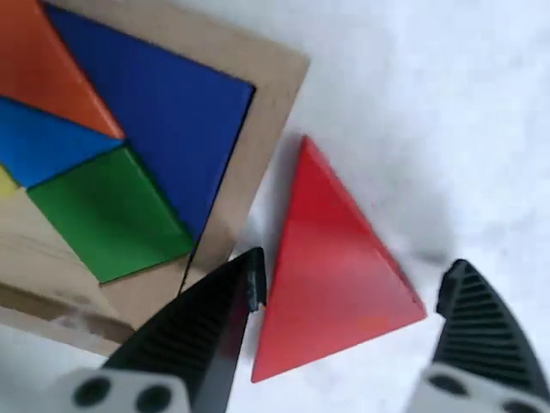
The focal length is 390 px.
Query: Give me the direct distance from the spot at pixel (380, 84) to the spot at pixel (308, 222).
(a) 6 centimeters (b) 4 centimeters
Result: b
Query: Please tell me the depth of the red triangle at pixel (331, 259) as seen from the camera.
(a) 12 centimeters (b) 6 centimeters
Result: a
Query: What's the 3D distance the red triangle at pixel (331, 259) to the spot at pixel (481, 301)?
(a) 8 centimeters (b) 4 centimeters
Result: b
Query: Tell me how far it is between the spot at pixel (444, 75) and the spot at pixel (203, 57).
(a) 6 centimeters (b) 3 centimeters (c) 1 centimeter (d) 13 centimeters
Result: a
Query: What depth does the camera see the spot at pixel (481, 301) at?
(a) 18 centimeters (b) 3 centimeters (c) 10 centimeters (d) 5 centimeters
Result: c
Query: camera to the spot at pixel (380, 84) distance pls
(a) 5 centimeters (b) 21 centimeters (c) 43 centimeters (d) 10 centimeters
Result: d
